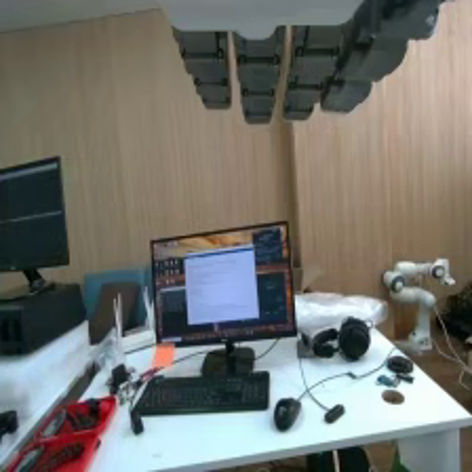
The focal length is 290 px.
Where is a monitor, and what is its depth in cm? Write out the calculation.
Position in the image: (222, 285)
Endpoints: (156, 305), (292, 294)
Size in the image = √((292 − 156)² + (305 − 294)²) = 136 px
Physical size ≈ 52.6 cm
Depth = focal length × physical size / size in the image = 290 × 52.6 / 136 = 112.2 cm
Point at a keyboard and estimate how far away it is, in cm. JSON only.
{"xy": [203, 392], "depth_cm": 94.8}
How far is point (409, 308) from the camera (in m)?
2.60
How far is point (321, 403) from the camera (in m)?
0.85
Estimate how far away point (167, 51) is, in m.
2.33
